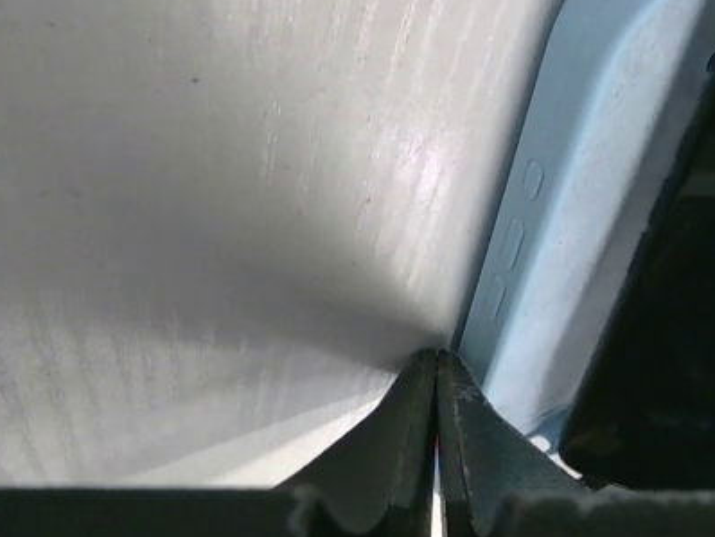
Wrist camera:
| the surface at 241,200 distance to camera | 8 cm |
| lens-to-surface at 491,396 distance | 14 cm |
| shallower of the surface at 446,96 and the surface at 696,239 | the surface at 446,96 |
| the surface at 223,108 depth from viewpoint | 7 cm |
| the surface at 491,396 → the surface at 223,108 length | 9 cm |
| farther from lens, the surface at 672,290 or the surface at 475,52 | the surface at 672,290 |
